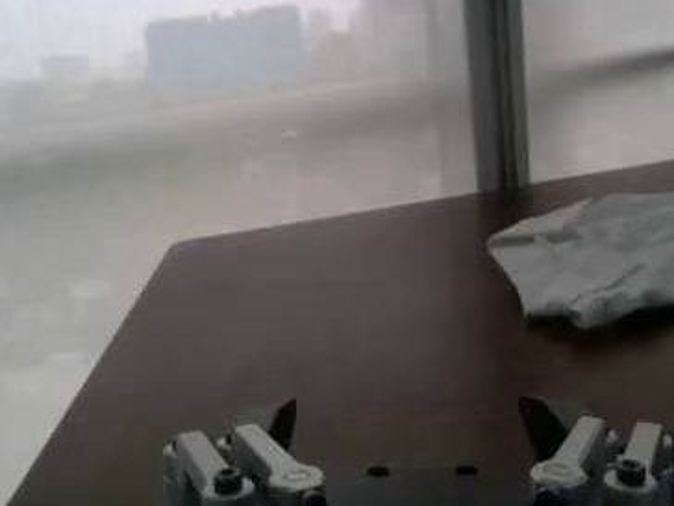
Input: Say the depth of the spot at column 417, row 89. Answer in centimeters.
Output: ~102.6 centimetres
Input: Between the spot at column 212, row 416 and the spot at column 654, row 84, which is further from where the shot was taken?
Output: The spot at column 654, row 84
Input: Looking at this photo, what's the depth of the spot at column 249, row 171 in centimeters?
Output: ~104.3 centimetres
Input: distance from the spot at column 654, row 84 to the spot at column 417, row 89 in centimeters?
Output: ~42.8 centimetres
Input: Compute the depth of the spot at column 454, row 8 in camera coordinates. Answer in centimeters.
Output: ~98.7 centimetres
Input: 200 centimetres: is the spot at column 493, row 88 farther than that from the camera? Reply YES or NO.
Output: NO
